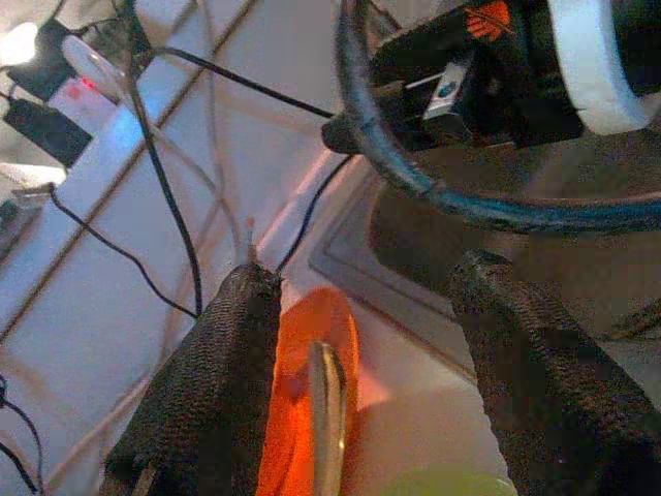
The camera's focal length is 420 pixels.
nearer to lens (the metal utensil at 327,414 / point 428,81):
point 428,81
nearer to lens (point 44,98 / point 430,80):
point 430,80
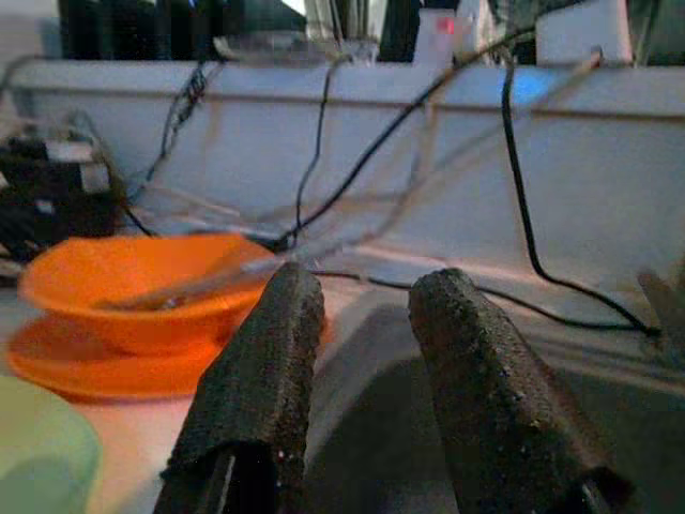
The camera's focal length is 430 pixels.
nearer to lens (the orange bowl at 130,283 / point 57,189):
the orange bowl at 130,283
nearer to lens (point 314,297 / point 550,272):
point 314,297
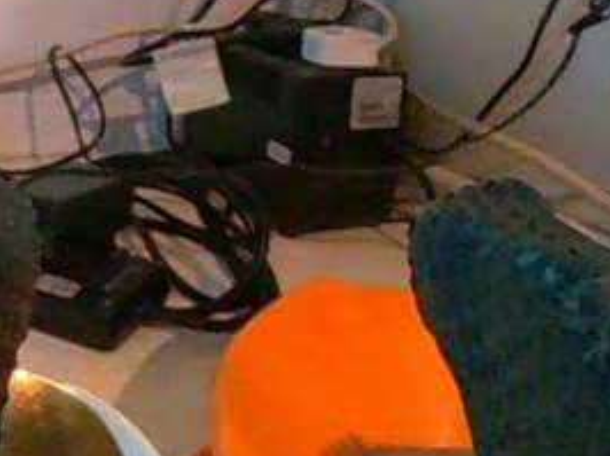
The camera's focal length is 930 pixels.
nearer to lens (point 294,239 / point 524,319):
point 524,319
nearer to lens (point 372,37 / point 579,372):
point 579,372
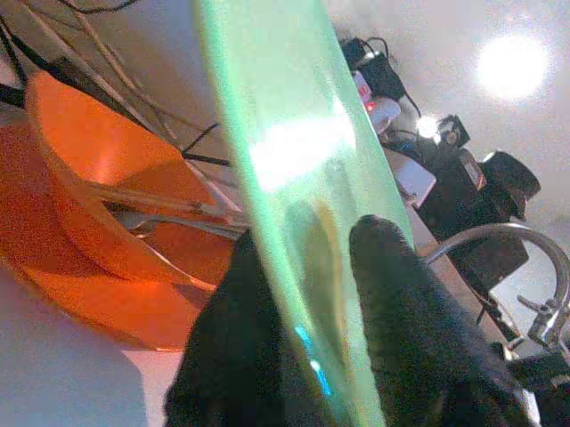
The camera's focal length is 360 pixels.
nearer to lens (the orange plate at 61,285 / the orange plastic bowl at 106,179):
the orange plate
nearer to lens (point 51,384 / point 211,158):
point 51,384
